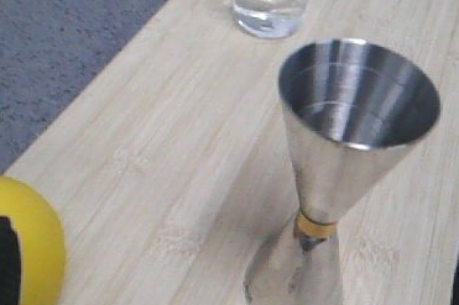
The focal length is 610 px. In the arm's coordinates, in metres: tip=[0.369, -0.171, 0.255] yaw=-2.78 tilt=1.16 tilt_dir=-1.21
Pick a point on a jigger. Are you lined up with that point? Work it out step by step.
Jigger: pixel (359, 104)
Where the gripper would land if lowered vertically: below the picture
Gap right in the picture: about 0.039 m
Gap up in the picture: about 0.077 m
Picture right, in the arm's axes = (cos(yaw), sin(yaw)) = (cos(-2.78), sin(-2.78)) = (-0.935, -0.354)
Picture up, in the arm's axes = (-sin(yaw), cos(yaw)) = (0.354, -0.935)
Move = gap right * picture right + gap up * picture up = 0.039 * (-0.935, -0.354) + 0.077 * (0.354, -0.935) = (-0.009, -0.086) m
Goal = tip + move = (0.369, -0.171) + (-0.009, -0.086) = (0.360, -0.257) m
Length of the move = sqrt((-0.009)^2 + (-0.086)^2) = 0.086 m
Lined up (within 0.02 m)? 0.086 >= 0.02, so no
